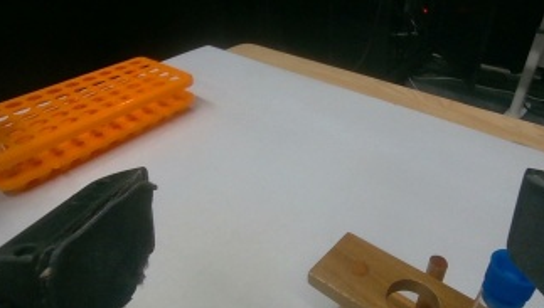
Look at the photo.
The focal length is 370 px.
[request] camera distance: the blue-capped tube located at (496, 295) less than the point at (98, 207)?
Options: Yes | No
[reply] No
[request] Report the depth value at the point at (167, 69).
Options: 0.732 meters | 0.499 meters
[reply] 0.499 meters
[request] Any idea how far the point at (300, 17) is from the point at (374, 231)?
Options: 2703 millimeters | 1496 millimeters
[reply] 1496 millimeters
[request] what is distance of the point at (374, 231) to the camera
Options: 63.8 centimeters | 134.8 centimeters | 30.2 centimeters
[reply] 30.2 centimeters
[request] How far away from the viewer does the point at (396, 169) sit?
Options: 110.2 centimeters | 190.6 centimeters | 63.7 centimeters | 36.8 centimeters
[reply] 36.8 centimeters
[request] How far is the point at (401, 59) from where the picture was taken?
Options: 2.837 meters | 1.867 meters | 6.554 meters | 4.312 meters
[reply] 1.867 meters
